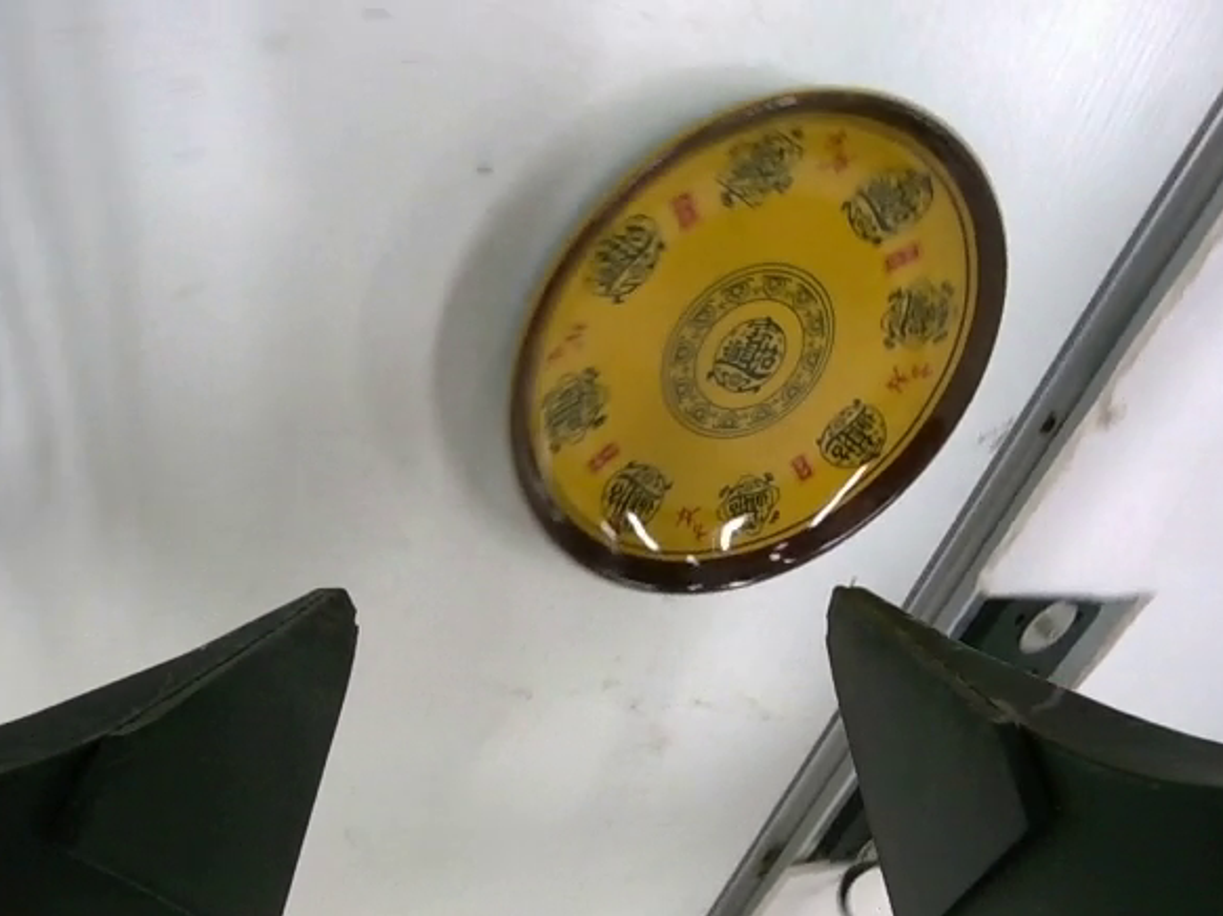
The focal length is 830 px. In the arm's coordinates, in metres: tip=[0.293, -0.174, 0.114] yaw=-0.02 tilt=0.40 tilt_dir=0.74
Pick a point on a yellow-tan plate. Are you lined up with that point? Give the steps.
Yellow-tan plate: at (759, 341)
Going straight down, the gripper lands at: (490, 378)
Gap right in the image ≈ 0.079 m
Gap up in the image ≈ 0.003 m
Image right, in the arm's axes = (cos(yaw), sin(yaw)) = (cos(-0.02), sin(-0.02)) = (1.000, -0.020)
Image up, in the arm's axes = (-sin(yaw), cos(yaw)) = (0.020, 1.000)
Move = gap right * image right + gap up * image up = 0.079 * (1.000, -0.020) + 0.003 * (0.020, 1.000) = (0.079, 0.001) m
Goal = tip + move = (0.293, -0.174) + (0.079, 0.001) = (0.372, -0.173) m
Distance to move = sqrt(0.079^2 + 0.001^2) = 0.079 m
Lined up (within 0.02 m)? 0.079 >= 0.02, so no
